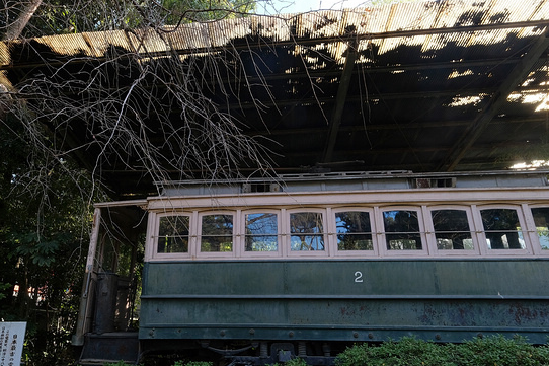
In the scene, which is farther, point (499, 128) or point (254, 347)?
point (499, 128)

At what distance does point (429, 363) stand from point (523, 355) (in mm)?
716

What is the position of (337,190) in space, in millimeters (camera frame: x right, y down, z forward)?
(879, 115, 5703)

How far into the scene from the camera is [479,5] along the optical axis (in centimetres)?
526

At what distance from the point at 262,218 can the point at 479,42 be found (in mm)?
3927

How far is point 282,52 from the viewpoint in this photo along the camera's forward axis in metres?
5.87

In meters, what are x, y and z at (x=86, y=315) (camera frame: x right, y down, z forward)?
(-2.73, 1.92, 5.24)

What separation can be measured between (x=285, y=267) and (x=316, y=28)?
3188 millimetres

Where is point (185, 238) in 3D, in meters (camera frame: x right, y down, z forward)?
(-1.29, 0.81, 5.43)

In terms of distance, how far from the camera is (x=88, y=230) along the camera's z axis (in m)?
6.47

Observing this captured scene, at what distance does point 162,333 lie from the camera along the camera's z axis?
5.00 m

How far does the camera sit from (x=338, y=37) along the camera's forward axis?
217 inches

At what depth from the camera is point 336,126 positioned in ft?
24.2

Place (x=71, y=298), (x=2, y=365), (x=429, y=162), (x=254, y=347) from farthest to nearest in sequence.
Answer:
(x=429, y=162) > (x=71, y=298) > (x=254, y=347) > (x=2, y=365)

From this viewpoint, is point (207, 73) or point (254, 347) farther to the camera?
point (207, 73)

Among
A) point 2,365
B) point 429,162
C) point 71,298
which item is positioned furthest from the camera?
point 429,162

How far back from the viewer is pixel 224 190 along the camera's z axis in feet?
18.4

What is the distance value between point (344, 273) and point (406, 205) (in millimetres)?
1266

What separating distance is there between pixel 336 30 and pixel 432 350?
4012mm

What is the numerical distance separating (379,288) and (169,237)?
293 centimetres

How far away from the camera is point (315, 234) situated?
5388mm

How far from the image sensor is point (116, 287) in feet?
19.7

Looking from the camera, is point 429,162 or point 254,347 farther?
point 429,162
